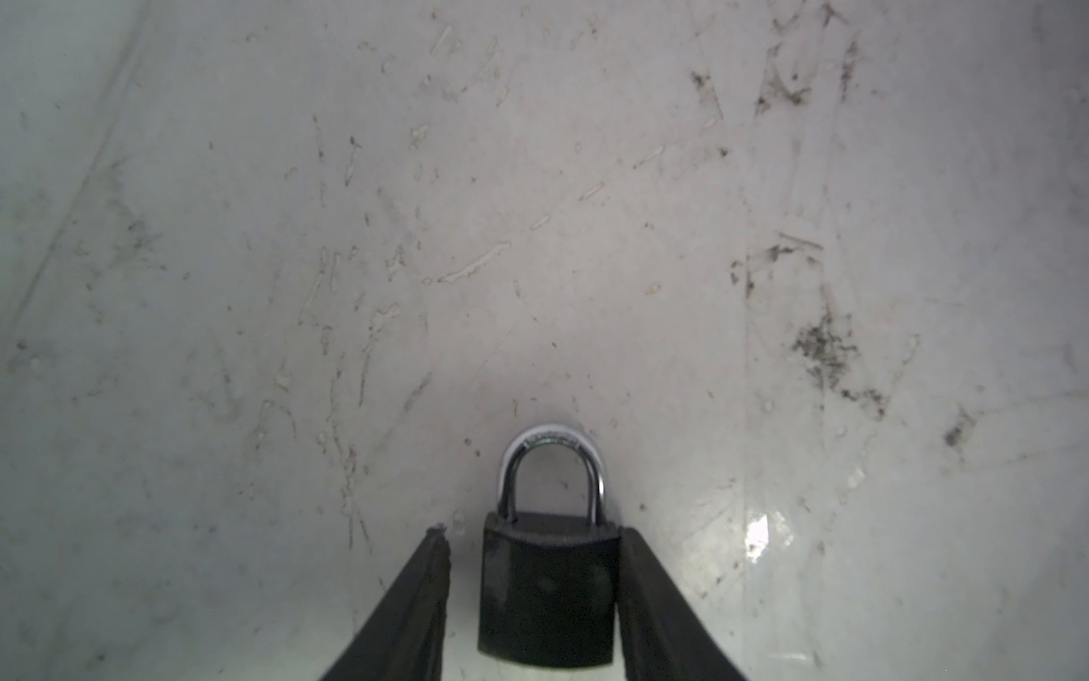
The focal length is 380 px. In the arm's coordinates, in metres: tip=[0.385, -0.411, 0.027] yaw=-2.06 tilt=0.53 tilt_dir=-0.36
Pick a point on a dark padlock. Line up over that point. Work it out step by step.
Dark padlock: at (550, 557)
Going straight down, the gripper lands at: (531, 557)
Gap right in the picture ~ 0.004 m
Gap up in the picture ~ 0.005 m
Picture right, in the arm's axes = (cos(yaw), sin(yaw)) = (cos(-2.06), sin(-2.06)) = (-0.470, -0.883)
Picture up, in the arm's axes = (-sin(yaw), cos(yaw)) = (0.883, -0.470)
Move = gap right * picture right + gap up * picture up = 0.004 * (-0.470, -0.883) + 0.005 * (0.883, -0.470) = (0.003, -0.006) m
Target = tip + move = (0.385, -0.411) + (0.003, -0.006) = (0.388, -0.417) m
Distance to move = sqrt(0.003**2 + (-0.006)**2) = 0.007 m
Already lined up (within 0.02 m)? 0.007 < 0.02, so yes
